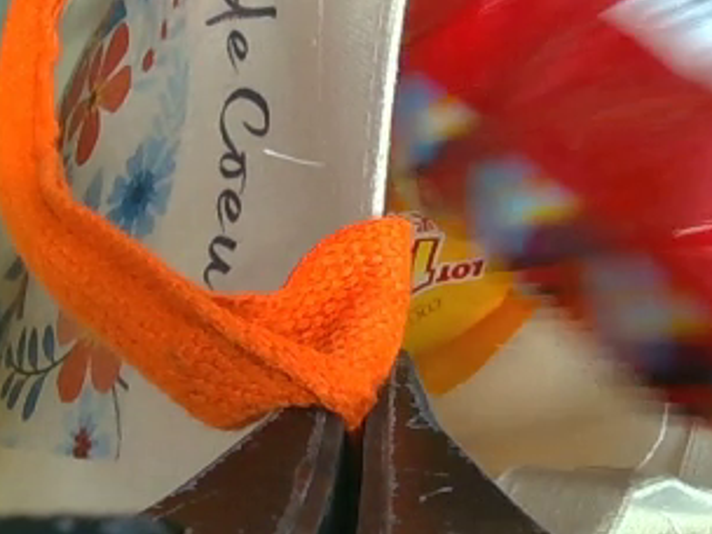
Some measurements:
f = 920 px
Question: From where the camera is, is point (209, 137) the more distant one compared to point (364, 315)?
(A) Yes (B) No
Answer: A

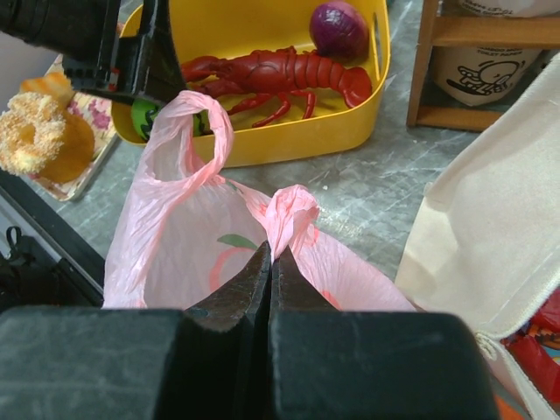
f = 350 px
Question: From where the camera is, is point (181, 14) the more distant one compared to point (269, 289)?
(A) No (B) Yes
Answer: B

